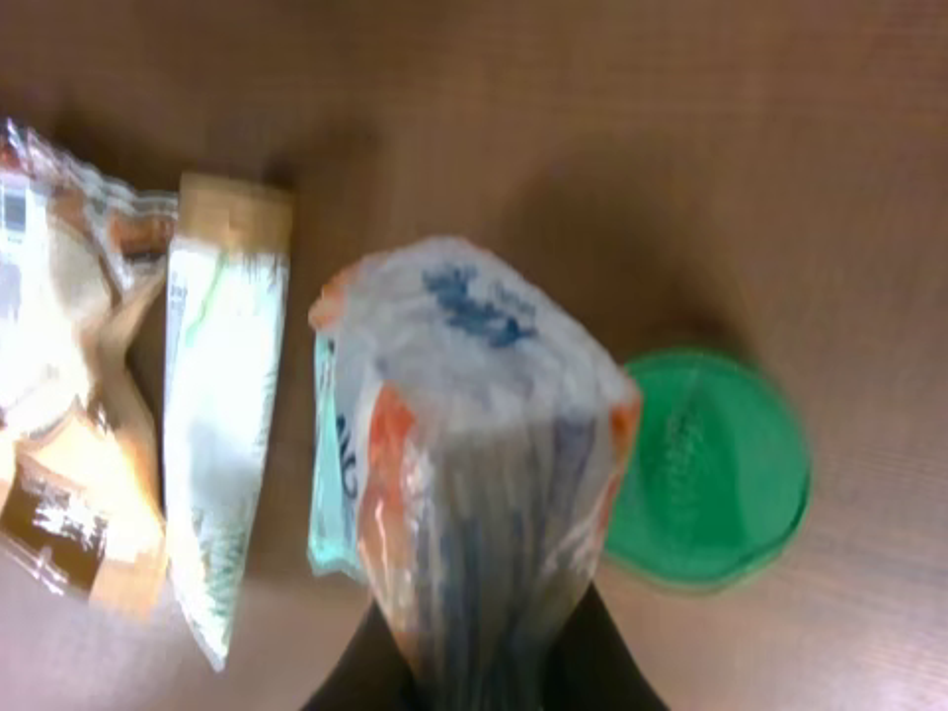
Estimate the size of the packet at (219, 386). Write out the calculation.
True span ≈ 20.7 cm
Endpoints: (201, 647), (234, 182)
Span in pixels = sqrt((234 - 201)^2 + (647 - 182)^2) = 466 px
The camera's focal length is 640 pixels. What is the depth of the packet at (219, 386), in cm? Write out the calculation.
Depth = focal length * true span / span in pixels = 640 * 20.7 / 466 = 28.4 cm
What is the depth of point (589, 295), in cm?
26.1
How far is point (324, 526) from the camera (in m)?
0.28
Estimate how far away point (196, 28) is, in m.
0.31
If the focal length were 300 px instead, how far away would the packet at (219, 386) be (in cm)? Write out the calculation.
Depth = focal length * true span / span in pixels = 300 * 20.7 / 466 = 13.3 cm
